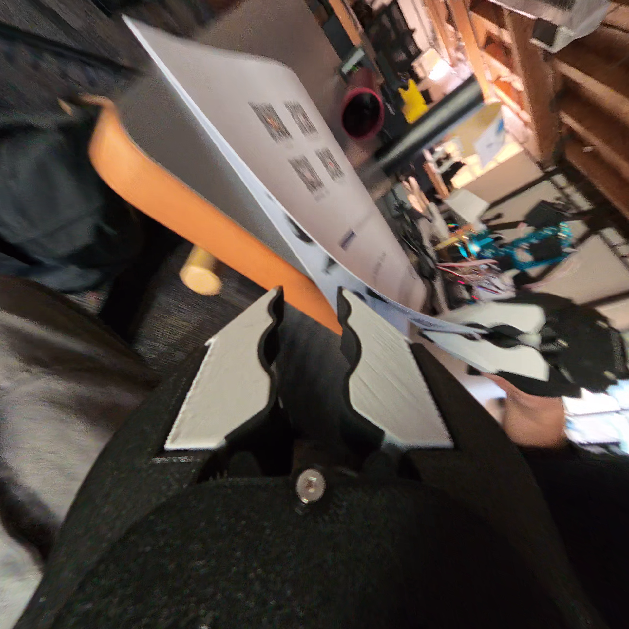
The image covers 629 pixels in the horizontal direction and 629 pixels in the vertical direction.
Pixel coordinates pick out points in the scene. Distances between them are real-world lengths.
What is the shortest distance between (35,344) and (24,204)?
351 mm

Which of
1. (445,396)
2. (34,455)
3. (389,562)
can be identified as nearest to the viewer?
(389,562)

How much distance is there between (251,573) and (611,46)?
7650mm

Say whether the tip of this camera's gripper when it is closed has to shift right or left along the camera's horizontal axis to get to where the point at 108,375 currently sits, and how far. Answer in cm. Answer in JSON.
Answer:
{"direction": "left", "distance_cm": 15.7}

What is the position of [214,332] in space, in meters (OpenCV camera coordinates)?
(-0.351, 0.062, 0.922)

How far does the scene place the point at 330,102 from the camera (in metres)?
0.394

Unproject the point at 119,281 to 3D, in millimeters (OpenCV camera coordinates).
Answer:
(-508, -85, 688)

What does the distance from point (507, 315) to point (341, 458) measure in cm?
22.8

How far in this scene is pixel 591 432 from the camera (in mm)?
4753

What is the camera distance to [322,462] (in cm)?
28.7

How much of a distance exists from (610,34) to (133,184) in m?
7.595

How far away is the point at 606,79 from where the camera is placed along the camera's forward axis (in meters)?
4.259

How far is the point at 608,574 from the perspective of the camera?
189mm

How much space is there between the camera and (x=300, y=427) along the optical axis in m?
0.377

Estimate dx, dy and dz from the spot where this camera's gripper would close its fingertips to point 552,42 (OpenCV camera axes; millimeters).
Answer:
(3072, -3488, 3249)

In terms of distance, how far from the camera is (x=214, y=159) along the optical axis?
145 millimetres

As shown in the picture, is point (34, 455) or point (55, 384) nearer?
point (34, 455)

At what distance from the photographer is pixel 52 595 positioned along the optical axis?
4.2cm

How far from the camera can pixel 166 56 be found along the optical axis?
14.4 cm

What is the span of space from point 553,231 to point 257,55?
1.668 ft

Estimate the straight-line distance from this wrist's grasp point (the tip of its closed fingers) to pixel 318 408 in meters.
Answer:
0.287

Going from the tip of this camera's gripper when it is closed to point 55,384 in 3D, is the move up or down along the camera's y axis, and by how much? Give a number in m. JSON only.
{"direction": "down", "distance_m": 0.060}

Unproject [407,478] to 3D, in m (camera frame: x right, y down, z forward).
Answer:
(0.023, 0.040, 0.065)

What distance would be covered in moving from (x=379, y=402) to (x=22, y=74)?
4.382ft

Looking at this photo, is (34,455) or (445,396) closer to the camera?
(445,396)

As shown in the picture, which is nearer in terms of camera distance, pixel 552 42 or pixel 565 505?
pixel 565 505

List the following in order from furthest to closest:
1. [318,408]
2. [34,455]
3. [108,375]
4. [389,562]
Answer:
[318,408], [108,375], [34,455], [389,562]
